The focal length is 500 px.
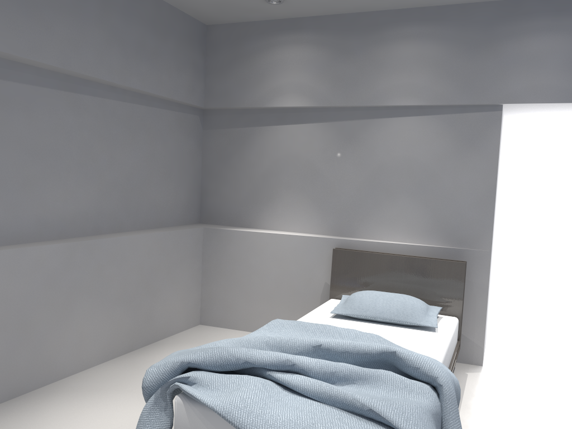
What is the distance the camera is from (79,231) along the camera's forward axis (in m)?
3.48

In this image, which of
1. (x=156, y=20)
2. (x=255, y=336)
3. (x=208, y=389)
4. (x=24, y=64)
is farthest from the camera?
(x=156, y=20)

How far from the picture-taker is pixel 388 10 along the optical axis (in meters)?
3.94

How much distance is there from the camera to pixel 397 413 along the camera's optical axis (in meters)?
1.89

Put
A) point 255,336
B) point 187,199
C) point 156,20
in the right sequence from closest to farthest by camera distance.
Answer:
point 255,336
point 156,20
point 187,199

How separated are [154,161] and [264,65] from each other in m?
1.28

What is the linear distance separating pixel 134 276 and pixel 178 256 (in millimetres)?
514

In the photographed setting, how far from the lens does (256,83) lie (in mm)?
4403

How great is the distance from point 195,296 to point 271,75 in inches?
82.1

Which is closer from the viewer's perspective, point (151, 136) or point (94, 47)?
point (94, 47)

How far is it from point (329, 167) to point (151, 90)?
1.59 m

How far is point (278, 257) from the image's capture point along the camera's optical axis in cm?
429

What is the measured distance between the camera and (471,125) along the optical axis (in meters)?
3.78

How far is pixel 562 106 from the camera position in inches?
144

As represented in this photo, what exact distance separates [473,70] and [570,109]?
812mm

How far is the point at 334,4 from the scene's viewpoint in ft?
12.7

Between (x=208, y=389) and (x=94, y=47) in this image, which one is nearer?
(x=208, y=389)

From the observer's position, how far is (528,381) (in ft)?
11.7

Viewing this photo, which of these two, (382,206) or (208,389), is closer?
(208,389)

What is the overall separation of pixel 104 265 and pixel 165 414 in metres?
1.58

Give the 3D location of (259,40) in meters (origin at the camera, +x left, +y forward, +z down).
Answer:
(0.23, 4.37, -1.53)

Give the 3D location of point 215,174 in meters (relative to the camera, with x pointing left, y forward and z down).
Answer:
(0.68, 4.74, -0.38)

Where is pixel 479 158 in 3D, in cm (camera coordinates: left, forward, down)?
(-147, 377, -43)
